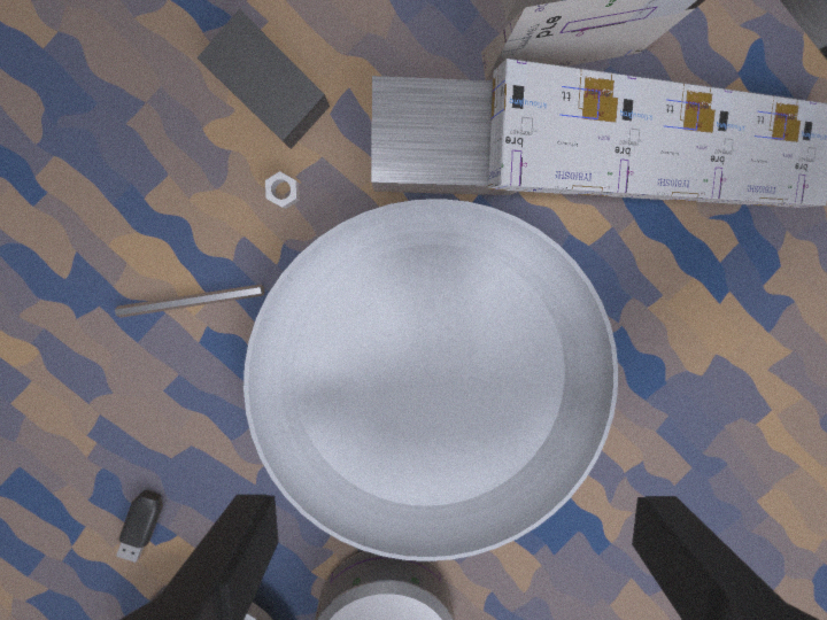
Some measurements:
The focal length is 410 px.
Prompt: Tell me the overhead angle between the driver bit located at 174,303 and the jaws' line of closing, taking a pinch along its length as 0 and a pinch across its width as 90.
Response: about 8 deg

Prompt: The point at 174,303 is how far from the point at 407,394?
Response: about 14.0 centimeters

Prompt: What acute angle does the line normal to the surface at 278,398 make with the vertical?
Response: about 36 deg

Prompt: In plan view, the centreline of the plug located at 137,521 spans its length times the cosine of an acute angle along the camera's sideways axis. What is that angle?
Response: about 67 deg

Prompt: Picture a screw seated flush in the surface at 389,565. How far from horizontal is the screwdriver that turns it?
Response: about 0 deg

